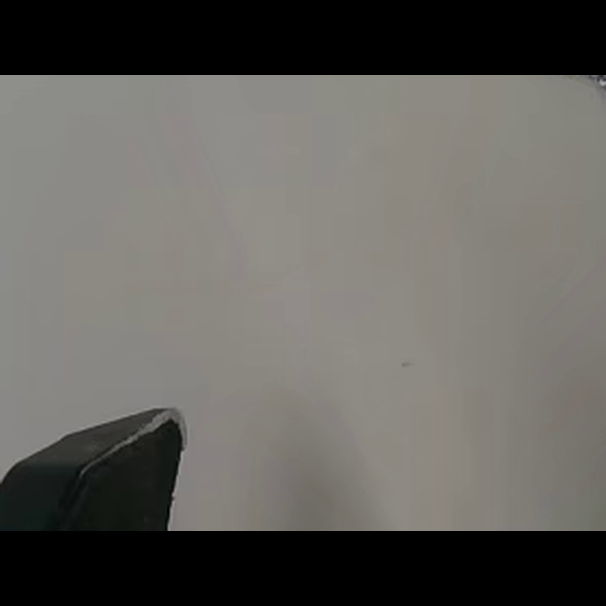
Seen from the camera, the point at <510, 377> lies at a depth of 5.1 inches.
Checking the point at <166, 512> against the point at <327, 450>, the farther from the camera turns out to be the point at <327, 450>.
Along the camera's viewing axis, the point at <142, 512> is 3.5 inches out.
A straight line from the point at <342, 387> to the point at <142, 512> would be 2.2 inches long.
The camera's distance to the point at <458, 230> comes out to 5.6 inches.
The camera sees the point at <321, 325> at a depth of 5.7 inches.
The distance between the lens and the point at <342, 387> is 5.5 inches.
